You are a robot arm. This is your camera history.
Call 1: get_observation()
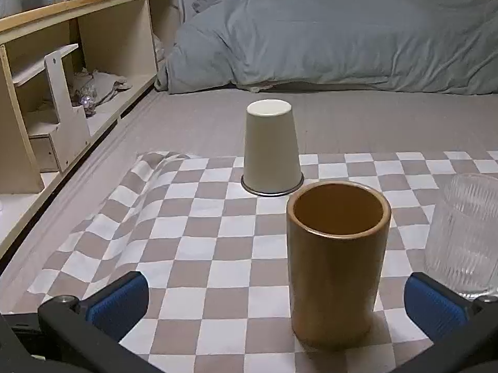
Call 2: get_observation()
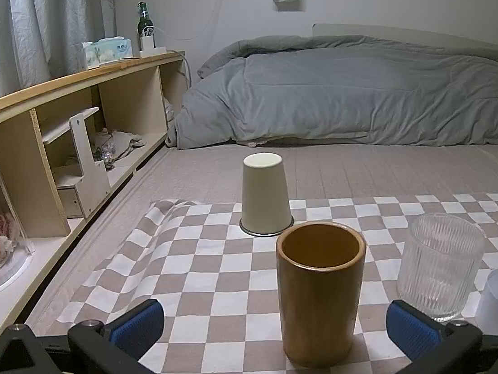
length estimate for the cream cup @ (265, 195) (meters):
0.121
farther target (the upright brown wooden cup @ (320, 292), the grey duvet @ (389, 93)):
grey duvet
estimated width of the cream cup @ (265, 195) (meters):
0.068
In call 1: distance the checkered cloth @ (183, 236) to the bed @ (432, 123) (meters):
0.692
